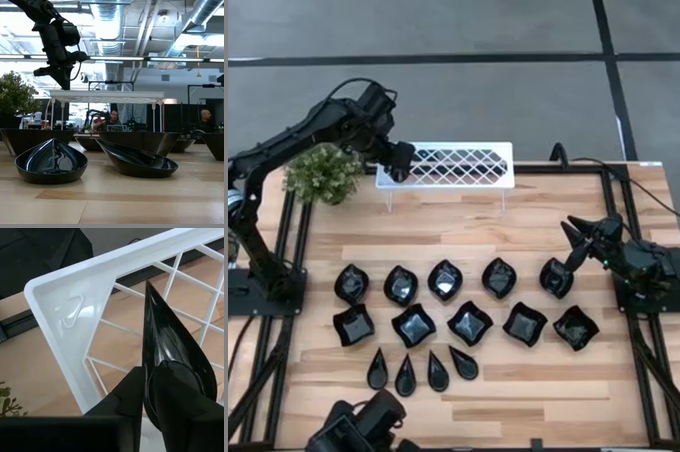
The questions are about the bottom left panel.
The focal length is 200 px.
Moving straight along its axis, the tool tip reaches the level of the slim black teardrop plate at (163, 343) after 0.3 inches.
